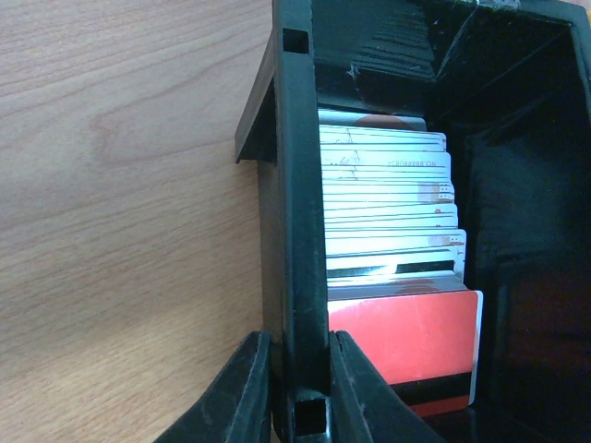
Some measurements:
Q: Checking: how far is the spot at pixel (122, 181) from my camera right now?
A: 5.8 in.
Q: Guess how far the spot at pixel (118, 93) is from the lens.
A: 6.0 in.
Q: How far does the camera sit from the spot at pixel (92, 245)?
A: 5.5 in.
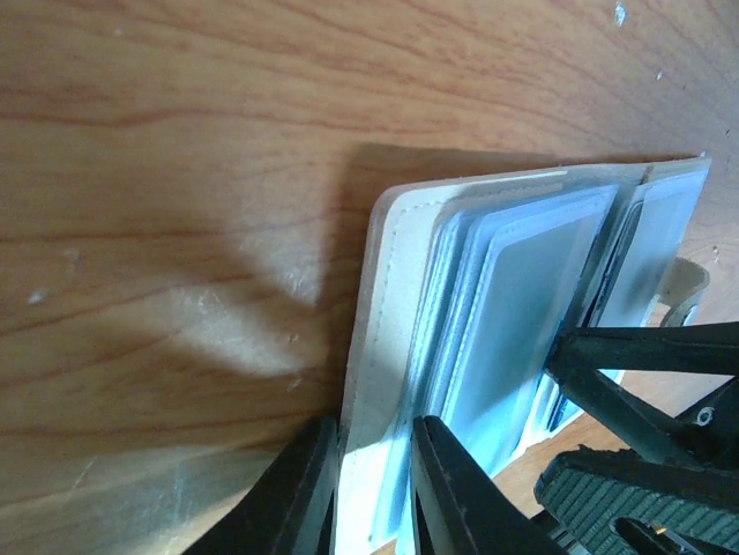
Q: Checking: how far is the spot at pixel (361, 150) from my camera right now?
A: 2.8 in.
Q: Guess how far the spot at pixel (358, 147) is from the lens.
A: 2.8 in.
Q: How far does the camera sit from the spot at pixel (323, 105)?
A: 2.5 in.
